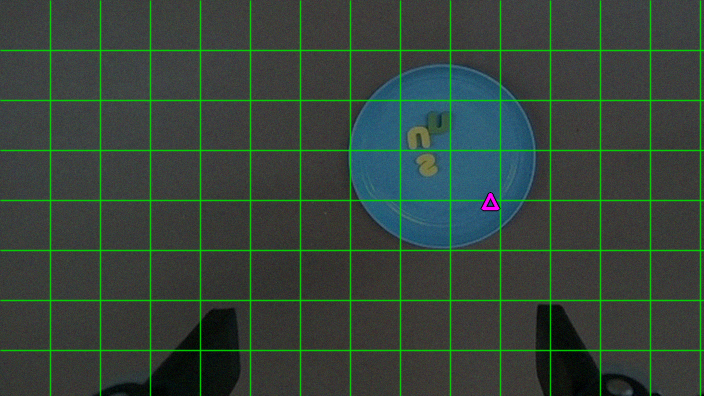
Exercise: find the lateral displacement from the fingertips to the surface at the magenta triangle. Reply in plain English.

Maybe 0.085 m to the right.

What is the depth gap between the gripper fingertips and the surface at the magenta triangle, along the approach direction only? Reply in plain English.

That'd be 0.389 m.

